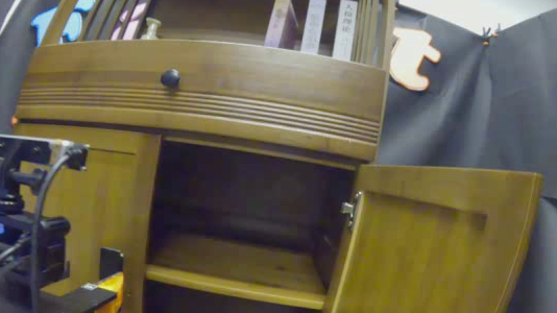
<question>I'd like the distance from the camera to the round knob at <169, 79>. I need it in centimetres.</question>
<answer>41.4 cm.</answer>
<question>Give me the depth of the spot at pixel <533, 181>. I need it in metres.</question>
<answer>0.146 m.</answer>
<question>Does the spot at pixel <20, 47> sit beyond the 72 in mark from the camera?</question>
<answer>No.</answer>
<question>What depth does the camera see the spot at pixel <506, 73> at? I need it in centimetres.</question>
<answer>95.4 cm.</answer>
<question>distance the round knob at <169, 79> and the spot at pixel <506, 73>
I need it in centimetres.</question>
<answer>110.9 cm.</answer>
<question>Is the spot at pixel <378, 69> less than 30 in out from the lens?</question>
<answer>Yes.</answer>
